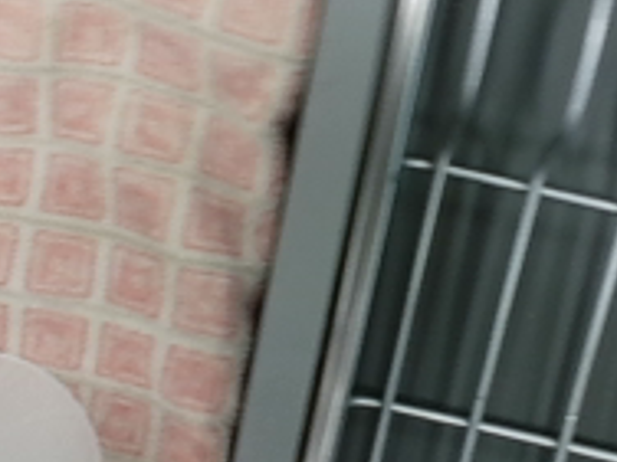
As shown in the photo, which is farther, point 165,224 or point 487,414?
point 487,414

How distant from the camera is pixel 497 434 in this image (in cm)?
33.9

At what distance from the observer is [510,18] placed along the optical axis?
0.322 meters

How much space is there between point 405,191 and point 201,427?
10.4 cm

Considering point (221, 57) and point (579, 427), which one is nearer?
point (221, 57)

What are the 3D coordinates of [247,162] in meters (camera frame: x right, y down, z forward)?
(-0.017, -0.019, 0.275)

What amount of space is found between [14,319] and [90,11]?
89 mm

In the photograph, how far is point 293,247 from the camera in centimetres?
25.4

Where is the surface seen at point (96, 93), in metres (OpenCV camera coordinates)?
(-0.058, -0.038, 0.279)

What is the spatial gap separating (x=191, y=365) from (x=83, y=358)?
34 millimetres

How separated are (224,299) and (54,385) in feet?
0.191

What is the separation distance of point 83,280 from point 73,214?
1.9cm

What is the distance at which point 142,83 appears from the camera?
27.7 cm

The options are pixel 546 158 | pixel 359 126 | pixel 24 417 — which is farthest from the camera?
pixel 546 158

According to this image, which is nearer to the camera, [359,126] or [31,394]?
[359,126]

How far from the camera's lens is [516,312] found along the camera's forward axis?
0.340 m

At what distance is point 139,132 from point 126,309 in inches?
1.96

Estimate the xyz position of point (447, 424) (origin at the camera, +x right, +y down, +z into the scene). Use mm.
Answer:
(48, 67, 346)

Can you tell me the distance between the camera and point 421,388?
0.346 meters

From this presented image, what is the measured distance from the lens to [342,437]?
347 mm

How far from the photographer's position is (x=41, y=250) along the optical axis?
0.937 feet

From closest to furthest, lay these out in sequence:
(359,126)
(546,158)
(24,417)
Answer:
(359,126) → (24,417) → (546,158)

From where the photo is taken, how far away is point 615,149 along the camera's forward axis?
0.327m
